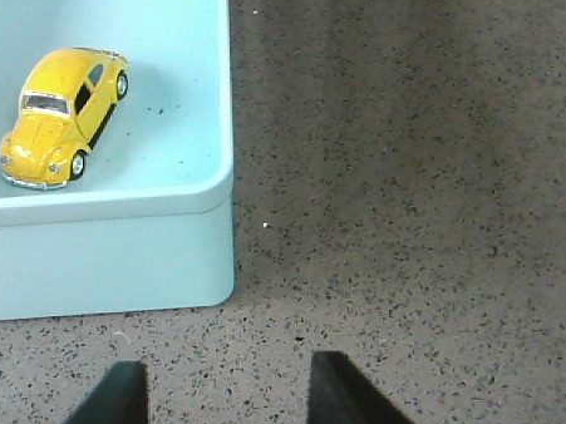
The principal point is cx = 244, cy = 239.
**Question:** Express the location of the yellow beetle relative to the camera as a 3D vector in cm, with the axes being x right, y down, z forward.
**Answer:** -9.7, -8.7, 35.5

